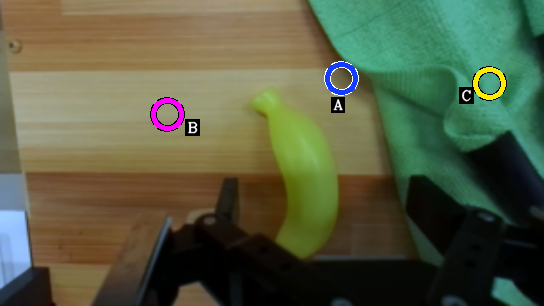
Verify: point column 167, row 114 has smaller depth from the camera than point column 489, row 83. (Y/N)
N
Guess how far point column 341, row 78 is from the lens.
around 6.9 inches
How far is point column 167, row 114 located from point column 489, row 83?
around 6.7 inches
